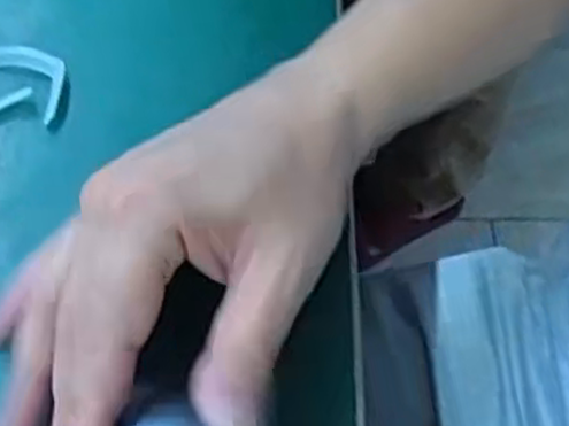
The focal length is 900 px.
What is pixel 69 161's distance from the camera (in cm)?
38.3

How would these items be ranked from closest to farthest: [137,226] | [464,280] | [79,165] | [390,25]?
[137,226]
[390,25]
[79,165]
[464,280]

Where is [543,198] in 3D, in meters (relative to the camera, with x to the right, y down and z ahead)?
(0.337, -0.020, 1.182)

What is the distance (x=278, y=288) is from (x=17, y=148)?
0.512ft

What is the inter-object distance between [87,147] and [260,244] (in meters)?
0.131

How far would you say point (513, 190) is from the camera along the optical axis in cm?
118.8

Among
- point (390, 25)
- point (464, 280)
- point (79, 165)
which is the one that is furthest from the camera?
point (464, 280)

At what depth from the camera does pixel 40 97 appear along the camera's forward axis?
15.75 inches

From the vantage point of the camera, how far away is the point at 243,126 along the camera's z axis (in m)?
0.308

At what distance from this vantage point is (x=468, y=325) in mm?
503

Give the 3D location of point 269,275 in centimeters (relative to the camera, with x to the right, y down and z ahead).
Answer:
(-0.5, 2.0, 28.9)

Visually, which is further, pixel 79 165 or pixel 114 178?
pixel 79 165

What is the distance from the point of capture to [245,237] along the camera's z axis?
0.287 m

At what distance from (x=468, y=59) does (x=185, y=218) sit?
145mm

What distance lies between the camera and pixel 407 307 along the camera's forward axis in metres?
0.516

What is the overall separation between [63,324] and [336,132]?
114 millimetres

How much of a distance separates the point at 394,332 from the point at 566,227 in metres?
0.711

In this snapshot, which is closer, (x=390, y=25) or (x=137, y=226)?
(x=137, y=226)

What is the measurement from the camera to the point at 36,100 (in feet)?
1.308

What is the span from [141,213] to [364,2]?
136 mm

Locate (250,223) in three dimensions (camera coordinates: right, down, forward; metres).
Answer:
(-0.011, 0.003, 0.287)

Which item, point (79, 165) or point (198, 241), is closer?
point (198, 241)

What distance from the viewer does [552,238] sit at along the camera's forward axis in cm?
113.9
